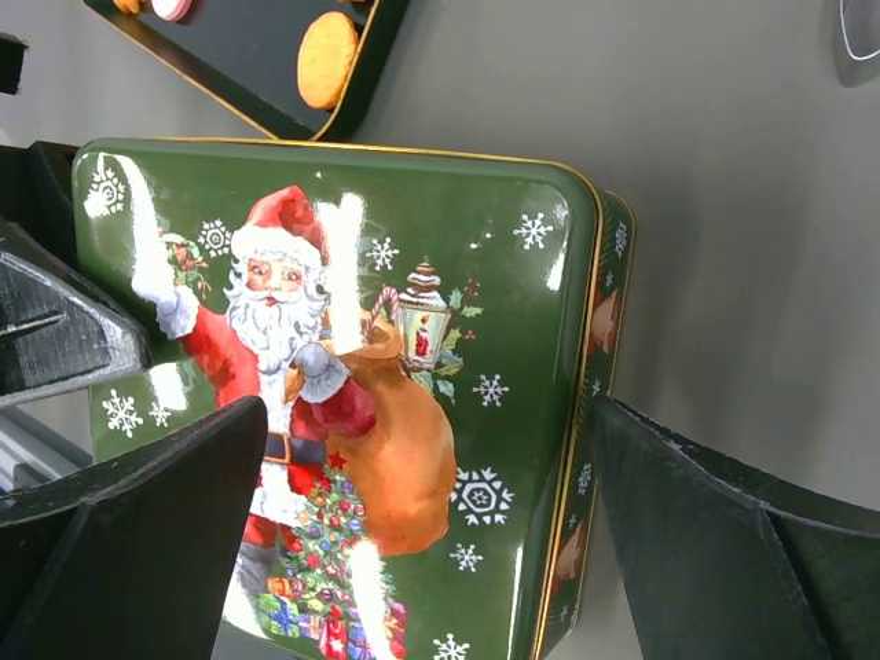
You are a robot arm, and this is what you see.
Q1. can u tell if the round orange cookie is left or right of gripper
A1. left

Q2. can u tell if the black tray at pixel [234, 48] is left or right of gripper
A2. left

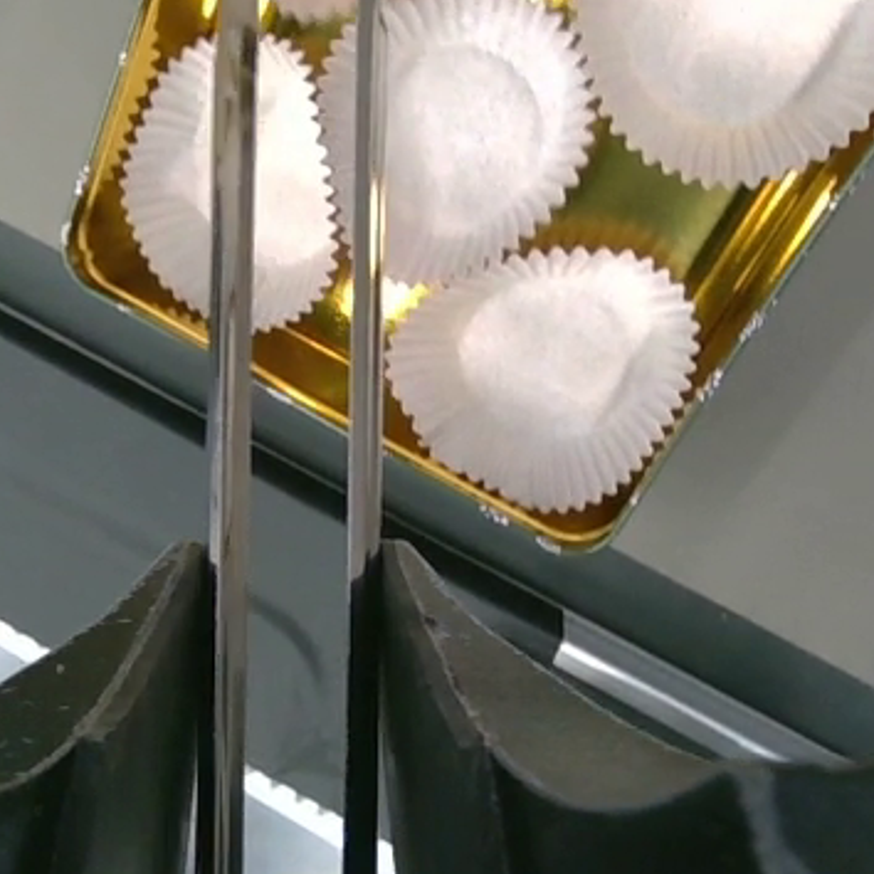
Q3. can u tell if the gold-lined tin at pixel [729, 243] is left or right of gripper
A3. right

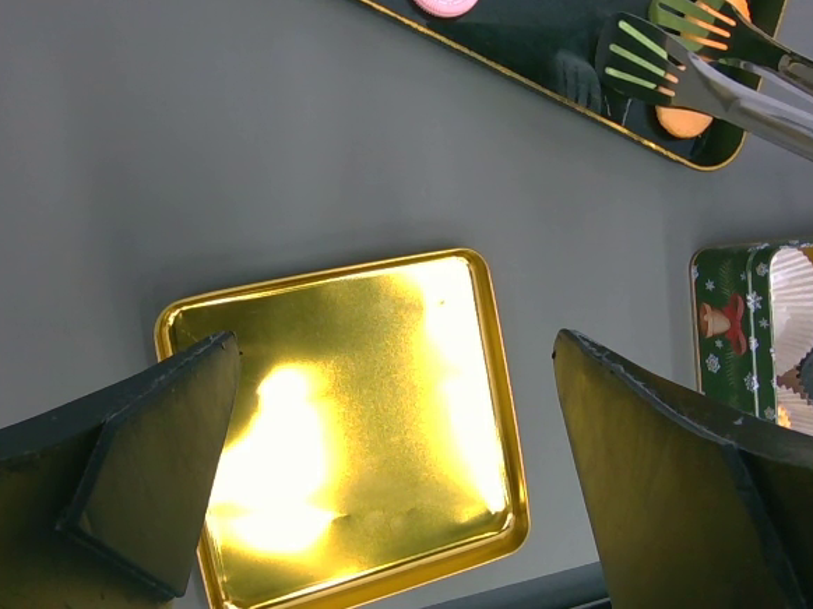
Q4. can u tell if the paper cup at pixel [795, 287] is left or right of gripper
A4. right

